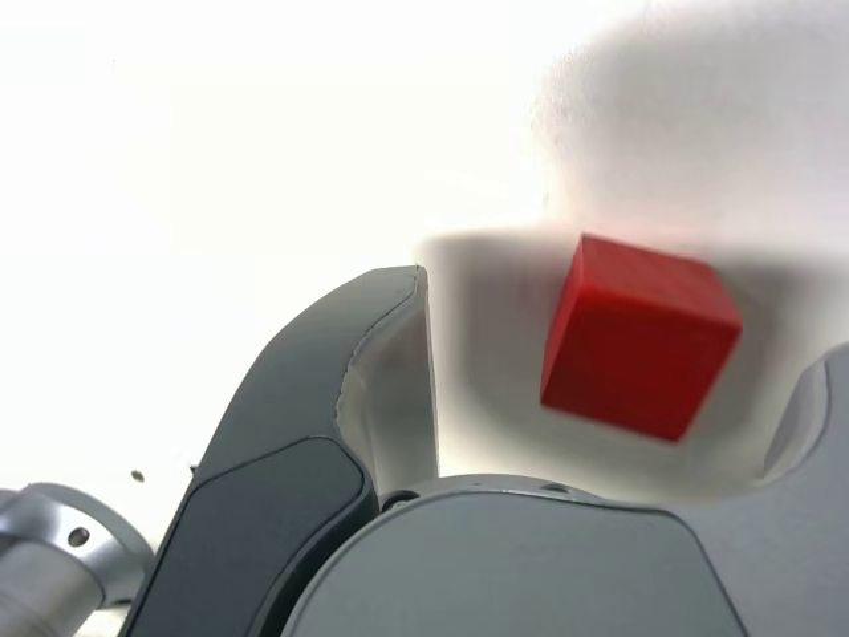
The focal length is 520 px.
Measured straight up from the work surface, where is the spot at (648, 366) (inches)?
1.5
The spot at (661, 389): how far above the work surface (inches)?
1.5
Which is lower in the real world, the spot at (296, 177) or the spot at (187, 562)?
spot at (296, 177)
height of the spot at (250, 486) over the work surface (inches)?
4.7
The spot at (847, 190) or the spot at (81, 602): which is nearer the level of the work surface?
spot at (847, 190)
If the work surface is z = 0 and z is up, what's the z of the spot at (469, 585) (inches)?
5.0
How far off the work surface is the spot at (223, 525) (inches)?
4.9
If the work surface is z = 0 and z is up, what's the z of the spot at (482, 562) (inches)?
4.9
